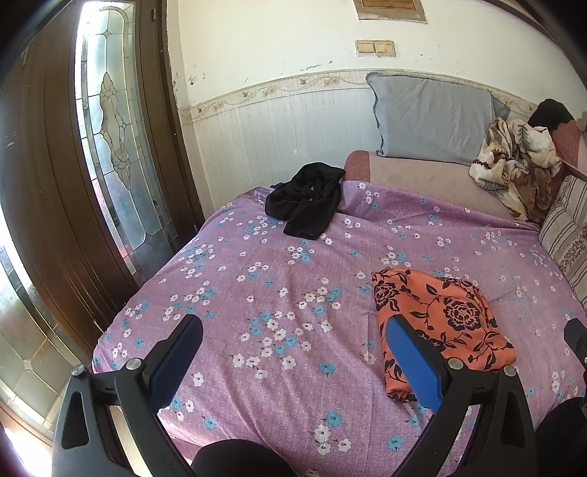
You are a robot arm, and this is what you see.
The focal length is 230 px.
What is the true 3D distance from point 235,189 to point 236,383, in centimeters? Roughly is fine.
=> My estimate is 110 cm.
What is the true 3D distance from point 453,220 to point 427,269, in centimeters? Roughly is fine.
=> My estimate is 28 cm.
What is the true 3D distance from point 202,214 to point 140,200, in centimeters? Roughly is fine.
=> My estimate is 44 cm.
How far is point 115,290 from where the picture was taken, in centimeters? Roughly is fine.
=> The depth is 72 cm.
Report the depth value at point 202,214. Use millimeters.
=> It's roughly 1253 mm from the lens.
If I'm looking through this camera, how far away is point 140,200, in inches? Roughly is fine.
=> Around 33 in.
